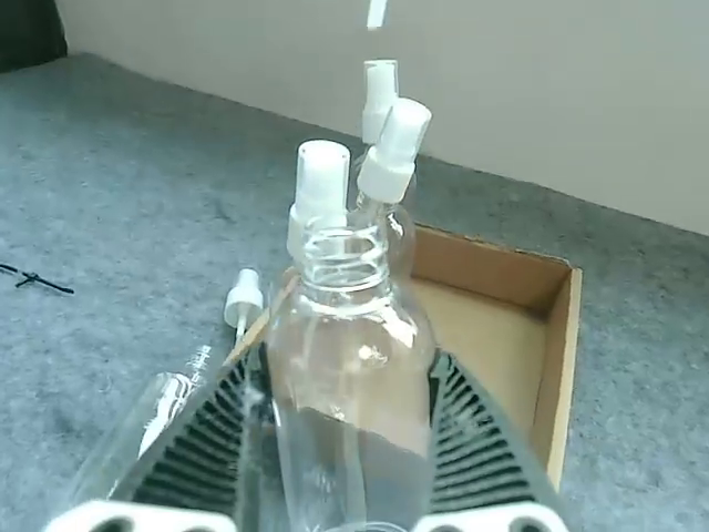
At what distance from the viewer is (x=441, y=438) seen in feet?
0.319

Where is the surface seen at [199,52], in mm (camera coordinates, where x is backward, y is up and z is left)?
(-568, 242, 189)

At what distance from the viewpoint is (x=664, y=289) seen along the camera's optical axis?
356mm

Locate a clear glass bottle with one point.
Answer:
(348, 376)

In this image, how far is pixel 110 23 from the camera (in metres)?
0.611

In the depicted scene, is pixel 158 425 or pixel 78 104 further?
pixel 78 104

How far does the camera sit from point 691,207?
0.409 meters

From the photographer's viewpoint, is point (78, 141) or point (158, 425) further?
point (78, 141)

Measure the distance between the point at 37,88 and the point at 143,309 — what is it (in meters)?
0.419

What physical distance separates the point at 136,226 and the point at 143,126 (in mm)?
181

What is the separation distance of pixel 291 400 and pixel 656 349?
0.277m

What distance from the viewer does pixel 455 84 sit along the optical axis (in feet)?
1.472

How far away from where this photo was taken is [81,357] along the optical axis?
27.9 cm

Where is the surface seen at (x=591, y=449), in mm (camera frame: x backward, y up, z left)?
(-253, -92, -113)

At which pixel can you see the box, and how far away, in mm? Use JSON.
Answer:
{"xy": [525, 320], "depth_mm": 320}

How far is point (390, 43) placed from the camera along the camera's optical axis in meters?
0.457

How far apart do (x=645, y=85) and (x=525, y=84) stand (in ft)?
0.293

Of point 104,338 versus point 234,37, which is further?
point 234,37

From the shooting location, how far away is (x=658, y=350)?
0.309m
